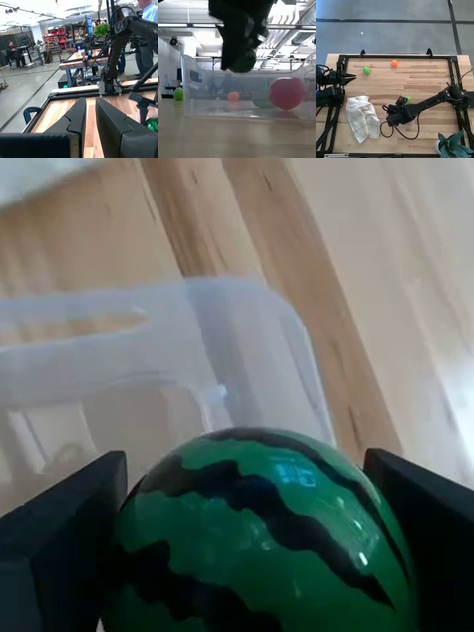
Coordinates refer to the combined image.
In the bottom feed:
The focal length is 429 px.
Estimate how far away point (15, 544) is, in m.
0.062
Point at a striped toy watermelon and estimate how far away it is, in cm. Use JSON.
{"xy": [261, 520], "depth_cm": 6.7}
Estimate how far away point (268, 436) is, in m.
0.081
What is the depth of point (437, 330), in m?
0.254
